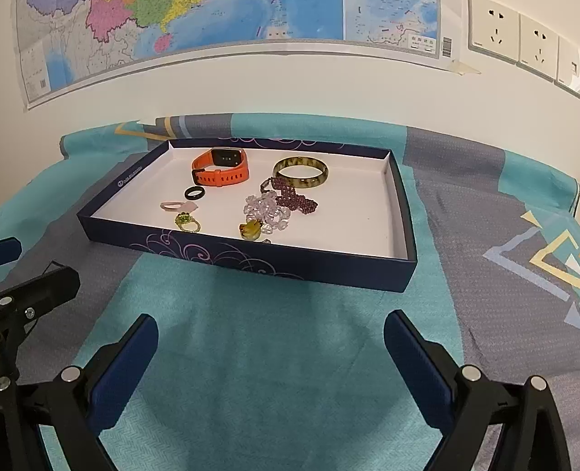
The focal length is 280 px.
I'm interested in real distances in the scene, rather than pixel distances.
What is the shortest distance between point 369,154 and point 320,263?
0.616 feet

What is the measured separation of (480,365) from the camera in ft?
0.442

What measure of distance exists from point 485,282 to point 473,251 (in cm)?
3.7

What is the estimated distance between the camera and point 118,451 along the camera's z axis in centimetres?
9.5

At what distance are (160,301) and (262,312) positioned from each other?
0.074m

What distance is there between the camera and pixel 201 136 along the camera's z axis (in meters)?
0.406

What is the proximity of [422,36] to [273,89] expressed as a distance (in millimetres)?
230

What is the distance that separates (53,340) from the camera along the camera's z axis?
14.3cm

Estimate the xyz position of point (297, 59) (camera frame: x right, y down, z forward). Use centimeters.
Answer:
(1.5, -24.3, 33.2)

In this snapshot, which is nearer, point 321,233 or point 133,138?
point 321,233

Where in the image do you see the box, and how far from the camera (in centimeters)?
(249,259), 19.4 centimeters

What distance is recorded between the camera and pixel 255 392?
5.27 inches

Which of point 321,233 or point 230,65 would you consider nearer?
point 321,233

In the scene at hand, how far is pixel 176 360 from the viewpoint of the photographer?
14.6 centimetres

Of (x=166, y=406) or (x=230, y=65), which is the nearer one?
(x=166, y=406)

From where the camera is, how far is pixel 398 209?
0.242m

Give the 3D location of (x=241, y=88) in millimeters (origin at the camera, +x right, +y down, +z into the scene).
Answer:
(-69, -219, 372)

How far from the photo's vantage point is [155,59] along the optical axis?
353mm
